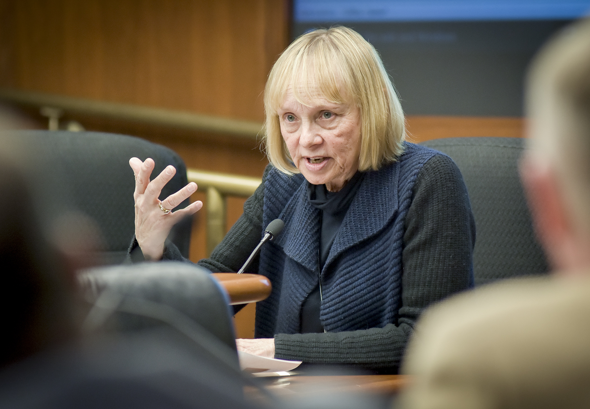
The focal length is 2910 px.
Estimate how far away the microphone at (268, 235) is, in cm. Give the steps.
Opposite edges: (284, 222), (237, 272)
Actual size across the view ~ 9.8 cm
Apparent size = sqrt((284 - 237)**2 + (272 - 222)**2) = 69 px
Depth = focal length * actual size / apparent size = 2910 * 9.8 / 69 = 413.3 cm
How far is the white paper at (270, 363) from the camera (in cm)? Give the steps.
Opposite edges: (237, 353), (301, 363)
Actual size across the view ~ 8.6 cm
Apparent size = sqrt((301 - 237)**2 + (363 - 353)**2) = 65 px
Depth = focal length * actual size / apparent size = 2910 * 8.6 / 65 = 385.0 cm
